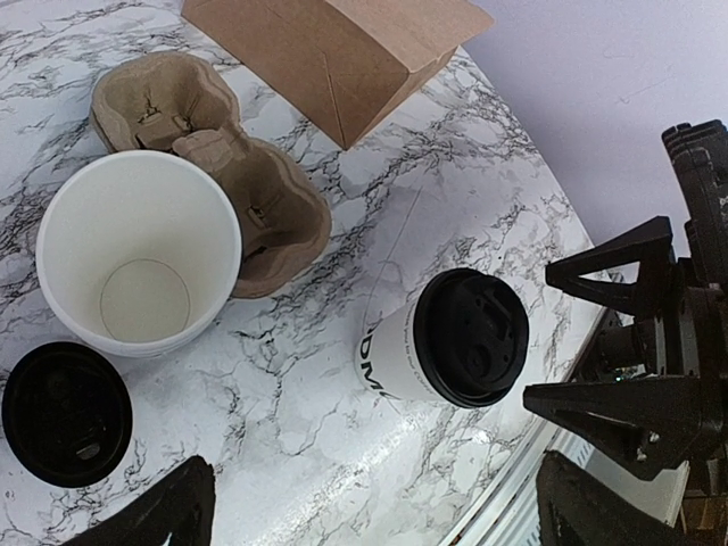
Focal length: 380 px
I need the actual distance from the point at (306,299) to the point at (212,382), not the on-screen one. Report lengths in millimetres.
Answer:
100 mm
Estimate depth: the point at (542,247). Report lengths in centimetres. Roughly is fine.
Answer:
50 cm
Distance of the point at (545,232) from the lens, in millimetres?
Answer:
522 mm
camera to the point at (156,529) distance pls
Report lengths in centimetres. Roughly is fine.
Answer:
6 cm
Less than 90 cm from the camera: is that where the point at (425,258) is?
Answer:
Yes
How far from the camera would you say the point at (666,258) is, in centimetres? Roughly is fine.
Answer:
17 cm
